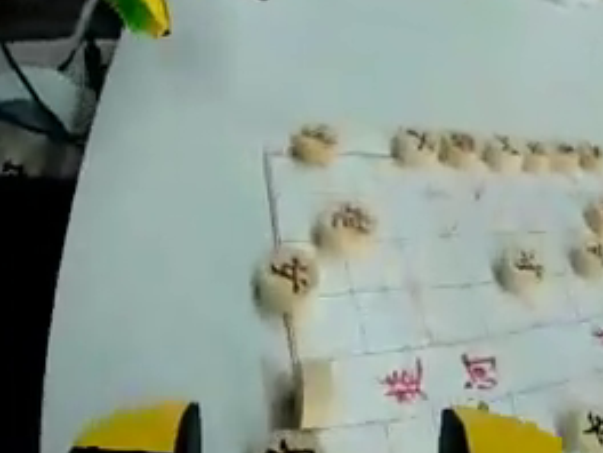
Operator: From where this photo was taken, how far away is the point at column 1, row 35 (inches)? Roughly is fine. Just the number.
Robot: 31
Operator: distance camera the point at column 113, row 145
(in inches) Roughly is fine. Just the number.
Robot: 10
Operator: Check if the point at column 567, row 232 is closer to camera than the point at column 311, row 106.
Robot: yes
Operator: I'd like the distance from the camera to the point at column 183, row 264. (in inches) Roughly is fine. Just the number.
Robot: 8
